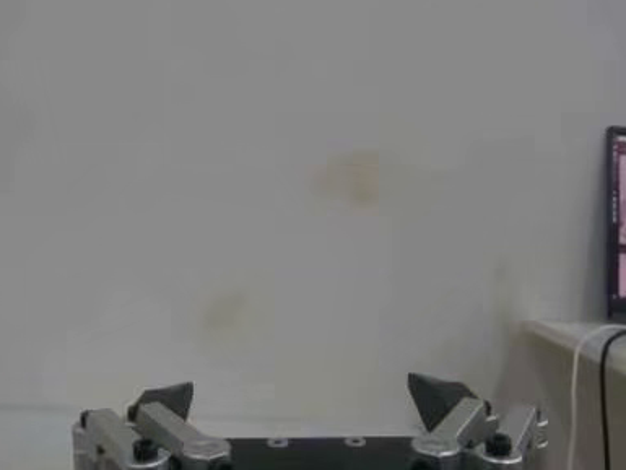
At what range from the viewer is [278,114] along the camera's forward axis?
0.702m

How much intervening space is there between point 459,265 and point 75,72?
557 millimetres

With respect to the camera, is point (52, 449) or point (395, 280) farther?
point (395, 280)

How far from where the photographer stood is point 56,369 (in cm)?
65.3

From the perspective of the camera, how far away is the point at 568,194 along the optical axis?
2.542 ft

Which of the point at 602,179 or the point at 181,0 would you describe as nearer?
the point at 181,0

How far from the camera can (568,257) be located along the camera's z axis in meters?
0.774

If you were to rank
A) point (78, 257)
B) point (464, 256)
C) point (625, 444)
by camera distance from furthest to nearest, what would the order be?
point (464, 256) → point (78, 257) → point (625, 444)

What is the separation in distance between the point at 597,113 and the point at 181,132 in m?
0.576

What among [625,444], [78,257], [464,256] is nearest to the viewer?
[625,444]

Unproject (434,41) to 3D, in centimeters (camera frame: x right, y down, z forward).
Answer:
(16.2, -25.7, 74.1)

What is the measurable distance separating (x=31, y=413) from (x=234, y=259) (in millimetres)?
317

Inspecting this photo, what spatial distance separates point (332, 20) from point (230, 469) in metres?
0.667

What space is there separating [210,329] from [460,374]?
351 mm

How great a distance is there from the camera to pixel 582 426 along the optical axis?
0.571 metres

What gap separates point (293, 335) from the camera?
0.707m

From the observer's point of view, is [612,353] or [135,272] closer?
[612,353]

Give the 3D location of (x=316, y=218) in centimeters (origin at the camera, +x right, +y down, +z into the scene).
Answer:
(0.3, -2.1, 71.2)

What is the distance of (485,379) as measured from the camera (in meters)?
0.755

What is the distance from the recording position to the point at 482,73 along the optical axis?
2.473 feet

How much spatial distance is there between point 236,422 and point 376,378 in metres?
0.198

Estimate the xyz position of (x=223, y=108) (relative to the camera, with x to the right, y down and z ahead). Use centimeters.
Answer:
(-11.5, -16.1, 68.9)

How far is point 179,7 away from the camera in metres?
0.677
